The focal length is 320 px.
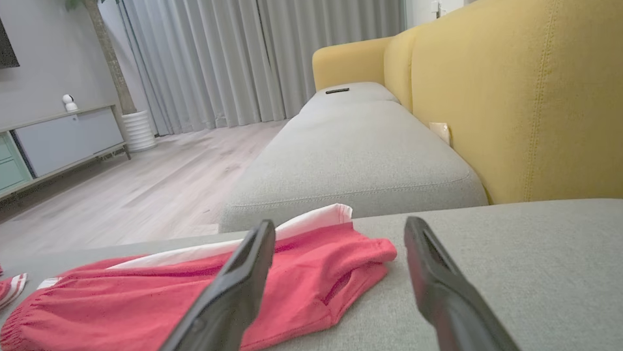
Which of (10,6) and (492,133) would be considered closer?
(492,133)

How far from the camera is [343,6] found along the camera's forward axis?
350.2 centimetres

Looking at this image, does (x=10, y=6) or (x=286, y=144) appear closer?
(x=286, y=144)

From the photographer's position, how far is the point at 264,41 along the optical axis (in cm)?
369.0

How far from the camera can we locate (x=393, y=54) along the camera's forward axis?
6.835 ft

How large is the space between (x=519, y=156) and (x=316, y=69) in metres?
2.55

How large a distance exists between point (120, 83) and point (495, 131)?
358.9cm

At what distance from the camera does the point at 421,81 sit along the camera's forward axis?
1.30 m

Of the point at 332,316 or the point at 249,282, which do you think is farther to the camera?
the point at 332,316

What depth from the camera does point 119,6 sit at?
366.2 cm

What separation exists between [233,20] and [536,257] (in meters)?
3.91

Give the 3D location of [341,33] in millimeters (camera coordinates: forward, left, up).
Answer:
(3585, -325, 1525)

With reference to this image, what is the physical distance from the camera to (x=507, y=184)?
1.903 ft

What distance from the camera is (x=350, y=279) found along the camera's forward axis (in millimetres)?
269

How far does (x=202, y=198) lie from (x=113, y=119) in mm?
1745

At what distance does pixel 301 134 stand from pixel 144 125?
284.4 cm

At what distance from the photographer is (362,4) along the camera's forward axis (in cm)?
347.3

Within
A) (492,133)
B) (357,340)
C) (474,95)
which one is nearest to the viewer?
(357,340)

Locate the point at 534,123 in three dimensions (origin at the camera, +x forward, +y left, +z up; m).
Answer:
(0.507, -0.365, 0.086)

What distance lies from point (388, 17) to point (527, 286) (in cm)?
373.5

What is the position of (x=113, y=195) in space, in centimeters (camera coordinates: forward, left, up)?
(207.5, 122.8, -12.7)

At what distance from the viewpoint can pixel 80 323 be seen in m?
0.23

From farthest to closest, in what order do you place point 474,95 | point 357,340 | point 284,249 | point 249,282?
point 474,95
point 284,249
point 357,340
point 249,282
